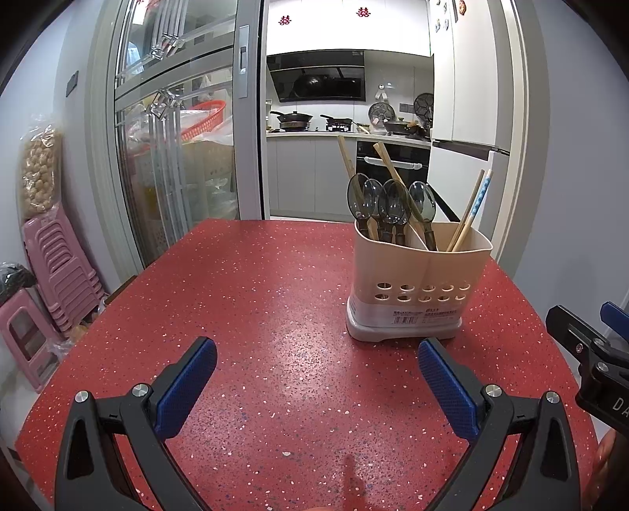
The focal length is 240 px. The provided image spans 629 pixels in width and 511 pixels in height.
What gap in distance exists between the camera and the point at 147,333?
0.892 feet

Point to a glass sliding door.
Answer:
(173, 138)

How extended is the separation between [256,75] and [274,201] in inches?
68.39

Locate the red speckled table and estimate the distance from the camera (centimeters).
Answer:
(256,315), 32.2 centimeters

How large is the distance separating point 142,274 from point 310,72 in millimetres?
2384

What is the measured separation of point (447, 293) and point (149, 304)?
1.402ft

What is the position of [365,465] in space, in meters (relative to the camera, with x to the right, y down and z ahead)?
(0.041, 0.169, 0.155)

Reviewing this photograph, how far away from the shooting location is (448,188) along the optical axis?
35.57 inches

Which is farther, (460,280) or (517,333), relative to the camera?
(517,333)

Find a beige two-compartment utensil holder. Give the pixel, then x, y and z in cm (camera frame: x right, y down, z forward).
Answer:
(417, 283), at (10.2, 1.5, 23.4)

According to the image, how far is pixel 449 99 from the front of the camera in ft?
2.59

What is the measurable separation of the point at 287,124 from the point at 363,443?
230.4cm

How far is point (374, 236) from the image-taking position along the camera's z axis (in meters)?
0.27

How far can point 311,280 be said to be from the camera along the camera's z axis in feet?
1.30

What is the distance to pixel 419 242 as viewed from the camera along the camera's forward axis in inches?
9.54

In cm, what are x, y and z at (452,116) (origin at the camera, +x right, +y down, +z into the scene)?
(58.4, -65.6, 77.7)

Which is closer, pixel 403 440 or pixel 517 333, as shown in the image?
pixel 403 440

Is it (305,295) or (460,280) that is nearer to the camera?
(460,280)

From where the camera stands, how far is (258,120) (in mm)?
518

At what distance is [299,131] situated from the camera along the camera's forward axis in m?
1.95
